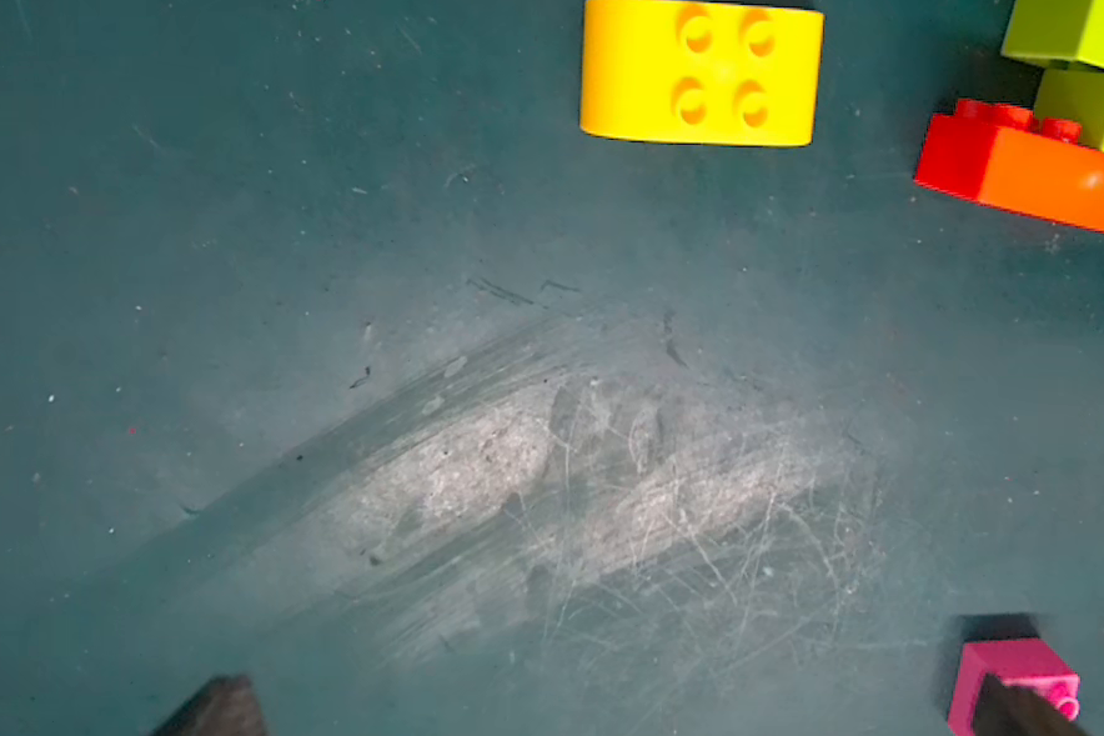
<question>What's the end-to-end length of the yellow rounded brick @ (692, 75)?</question>
<answer>About 5.9 centimeters</answer>
<question>what depth is the yellow rounded brick @ (692, 75) at</question>
<answer>About 20.4 centimeters</answer>
